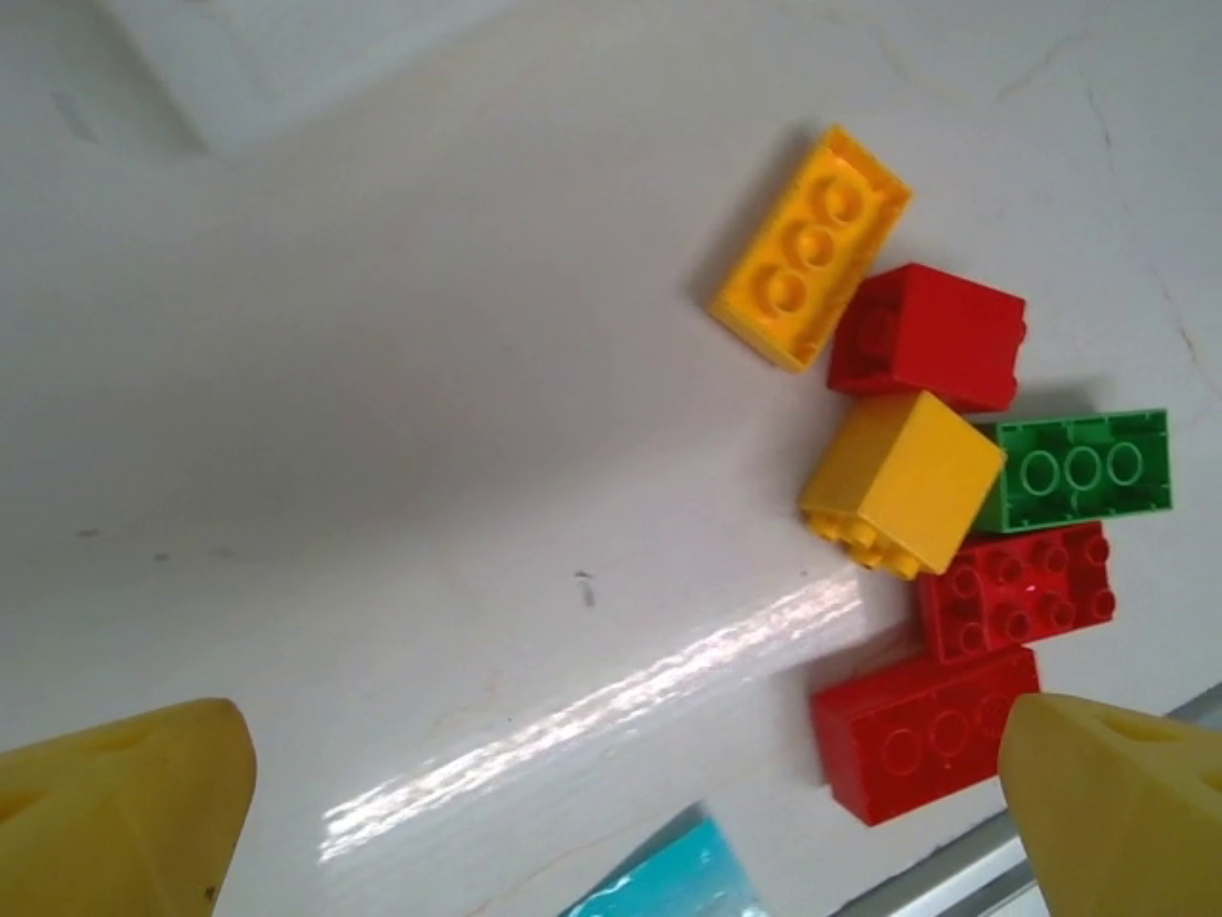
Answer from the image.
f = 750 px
### Based on the photo, is the yellow brick at [783, 300] too wide to grip with fingers that open to 20 mm?
Yes.

### Measured from the camera's view, what's the offset of the red lego at [919, 329] from the yellow brick at [783, 300] in left/right, up/down and forward/back?
32 mm to the right, 10 mm down, 14 mm back.

### Would the red lego at [919, 329] be too wide for fingers opened to 70 mm?
No.

